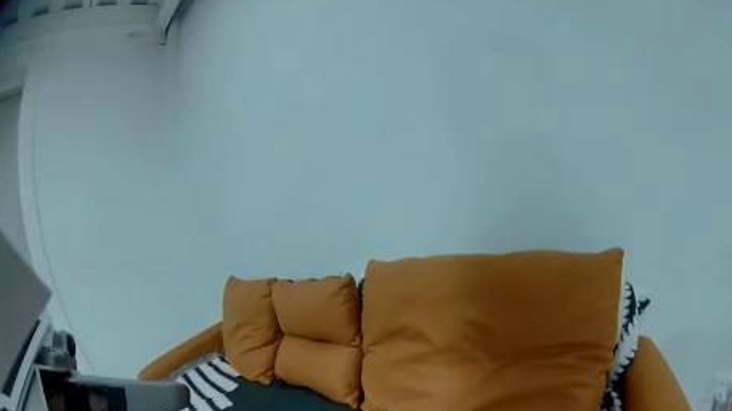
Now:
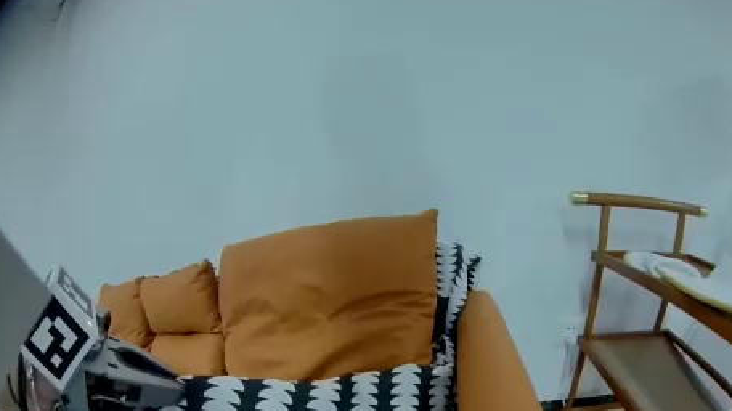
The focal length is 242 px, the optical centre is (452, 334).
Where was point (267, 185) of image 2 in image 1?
[415, 200]
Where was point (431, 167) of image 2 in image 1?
[606, 194]
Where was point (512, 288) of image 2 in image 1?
[674, 335]
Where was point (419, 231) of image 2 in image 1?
[605, 275]
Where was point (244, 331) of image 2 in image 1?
[390, 355]
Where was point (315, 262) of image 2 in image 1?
[485, 299]
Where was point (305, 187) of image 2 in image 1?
[460, 205]
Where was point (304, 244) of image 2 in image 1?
[471, 276]
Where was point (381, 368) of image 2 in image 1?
out of view
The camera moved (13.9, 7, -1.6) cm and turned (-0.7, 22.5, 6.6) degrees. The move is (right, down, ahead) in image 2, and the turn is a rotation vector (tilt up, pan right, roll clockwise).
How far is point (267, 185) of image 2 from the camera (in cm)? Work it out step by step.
Match in image 1: (415, 200)
Lens distortion: too large to triangulate
Depth ~ 44.9 cm
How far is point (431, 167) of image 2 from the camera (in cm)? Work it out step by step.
Match in image 1: (606, 194)
Lens distortion: too large to triangulate
Depth ~ 46.5 cm
